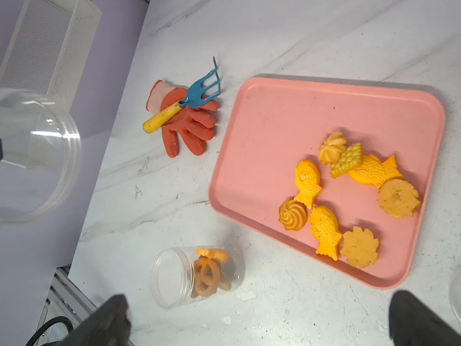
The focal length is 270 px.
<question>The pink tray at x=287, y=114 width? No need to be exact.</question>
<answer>31 centimeters</answer>
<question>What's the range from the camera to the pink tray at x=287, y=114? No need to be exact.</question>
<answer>43 centimeters</answer>
